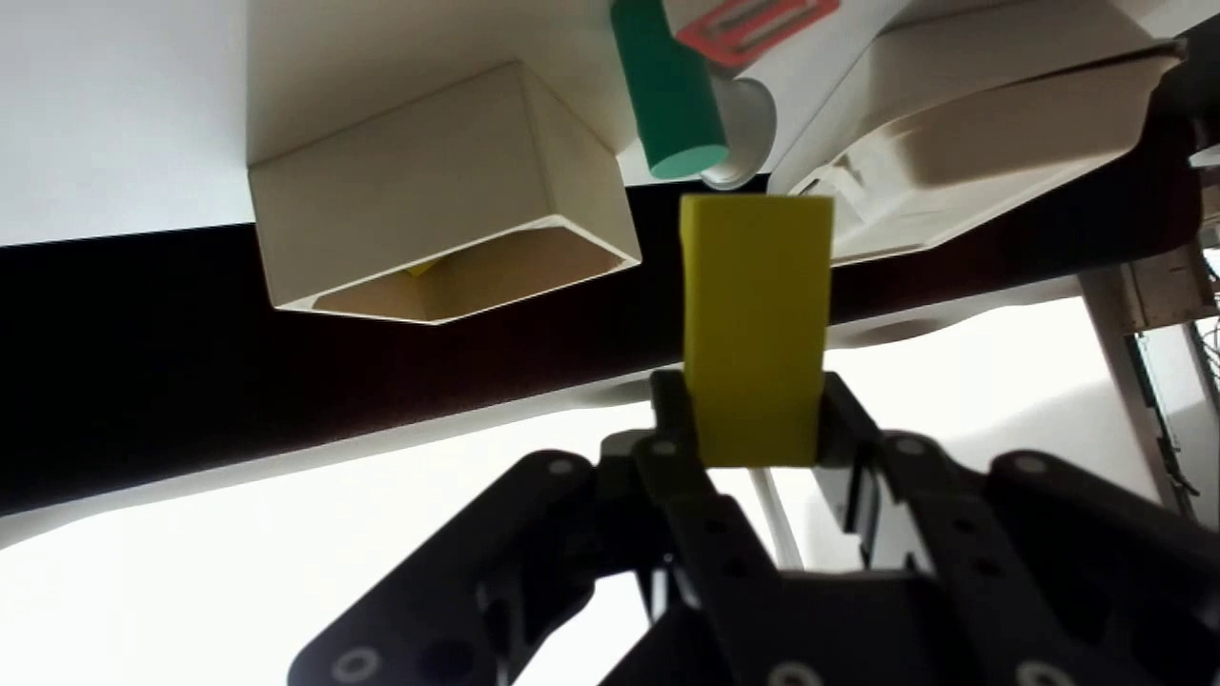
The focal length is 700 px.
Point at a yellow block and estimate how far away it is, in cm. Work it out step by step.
Position in the image: (758, 328)
Edge pixels: (756, 194), (756, 468)
Size in the image = 468 − 194 = 274 px
Physical size ≈ 6.0 cm
Depth = focal length × physical size ÷ size in the image = 700 × 6.0 ÷ 274 = 15.3 cm
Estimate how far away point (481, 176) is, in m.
0.27
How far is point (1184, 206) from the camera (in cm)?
181.5
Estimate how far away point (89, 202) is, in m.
0.30
